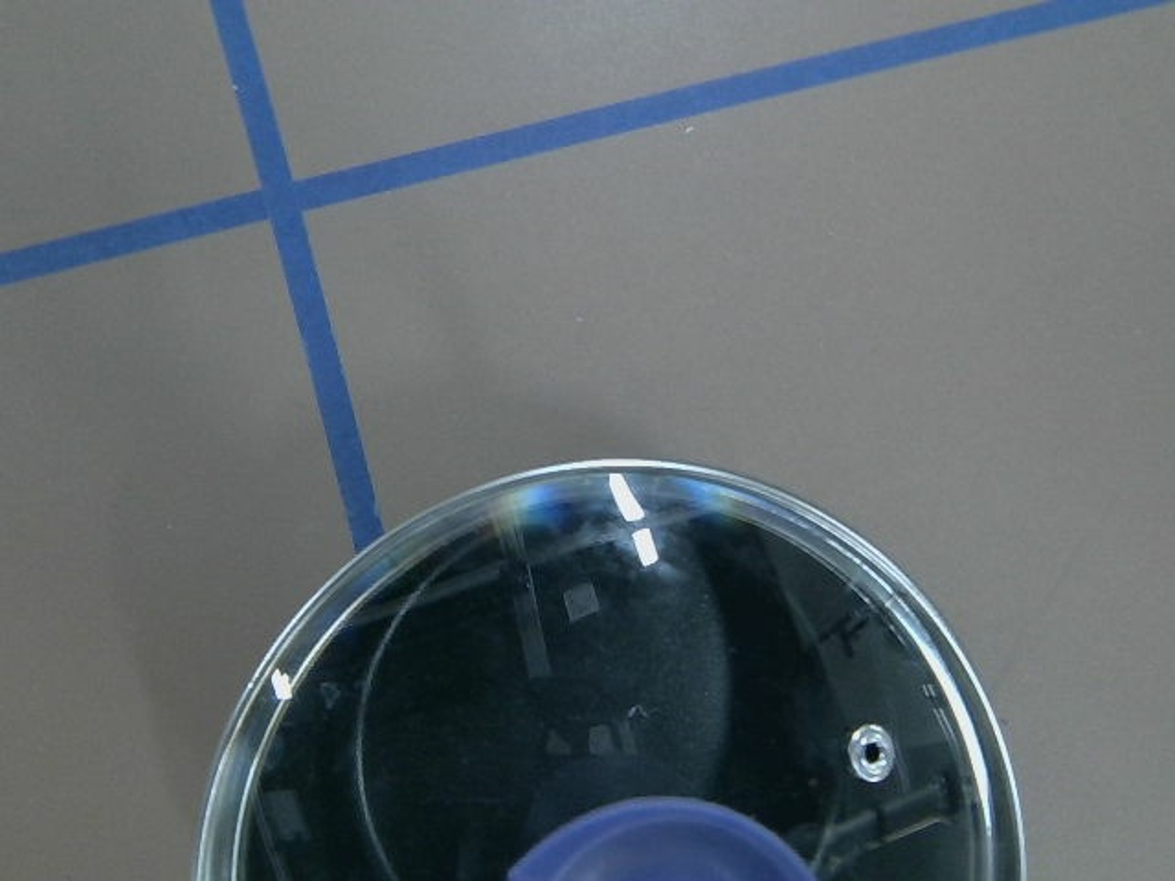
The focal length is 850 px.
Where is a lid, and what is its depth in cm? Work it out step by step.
Position in the image: (584, 637)
Endpoints: (259, 670), (970, 670)
Apparent span = 970 - 259 = 711 px
Physical span ≈ 18.0 cm
Distance = focal length × physical span / apparent span = 850 × 18.0 / 711 = 21.5 cm
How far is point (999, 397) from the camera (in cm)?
28.0
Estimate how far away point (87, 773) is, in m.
0.256
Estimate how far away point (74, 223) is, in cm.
26.4
